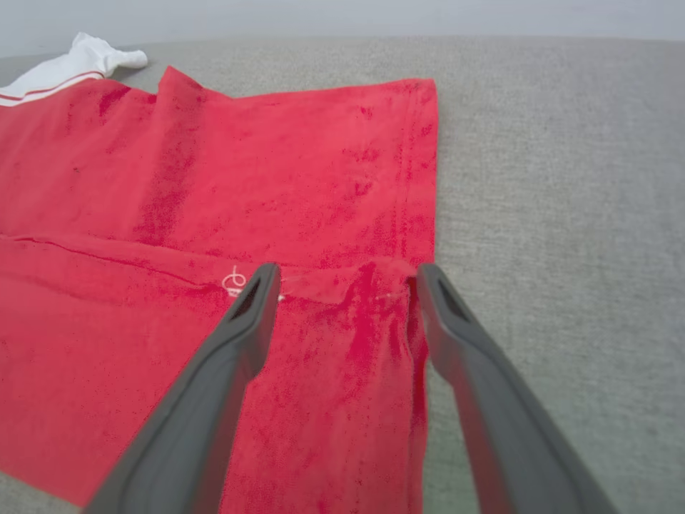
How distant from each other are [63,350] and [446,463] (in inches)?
6.39

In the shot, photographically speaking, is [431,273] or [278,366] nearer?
[431,273]

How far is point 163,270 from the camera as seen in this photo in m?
0.16

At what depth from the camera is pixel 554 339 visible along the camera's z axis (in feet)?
0.42

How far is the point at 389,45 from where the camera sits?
265mm

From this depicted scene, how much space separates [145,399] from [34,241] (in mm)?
113

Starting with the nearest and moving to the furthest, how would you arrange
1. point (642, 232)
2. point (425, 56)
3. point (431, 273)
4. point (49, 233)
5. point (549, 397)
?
point (431, 273)
point (549, 397)
point (642, 232)
point (49, 233)
point (425, 56)

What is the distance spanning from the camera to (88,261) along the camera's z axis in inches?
6.56

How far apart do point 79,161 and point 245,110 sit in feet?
0.35

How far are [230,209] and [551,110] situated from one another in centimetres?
18.6

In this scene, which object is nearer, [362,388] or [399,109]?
[362,388]

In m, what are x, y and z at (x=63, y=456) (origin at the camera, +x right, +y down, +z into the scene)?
(-0.105, 0.075, 0.127)

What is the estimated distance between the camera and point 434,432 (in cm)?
11.9

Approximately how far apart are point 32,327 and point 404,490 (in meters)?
0.17

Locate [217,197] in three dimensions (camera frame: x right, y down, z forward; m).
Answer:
(-0.065, -0.031, 0.182)

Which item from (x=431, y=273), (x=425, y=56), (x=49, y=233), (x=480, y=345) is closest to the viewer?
(x=480, y=345)

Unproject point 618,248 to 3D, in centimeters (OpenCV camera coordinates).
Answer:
(11.6, -0.4, 14.3)

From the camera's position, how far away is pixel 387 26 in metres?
0.41

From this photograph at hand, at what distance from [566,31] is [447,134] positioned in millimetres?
317

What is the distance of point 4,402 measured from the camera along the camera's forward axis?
0.14 meters

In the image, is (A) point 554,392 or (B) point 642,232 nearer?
(A) point 554,392

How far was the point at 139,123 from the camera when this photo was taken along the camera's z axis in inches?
8.76

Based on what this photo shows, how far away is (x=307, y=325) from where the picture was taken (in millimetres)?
139
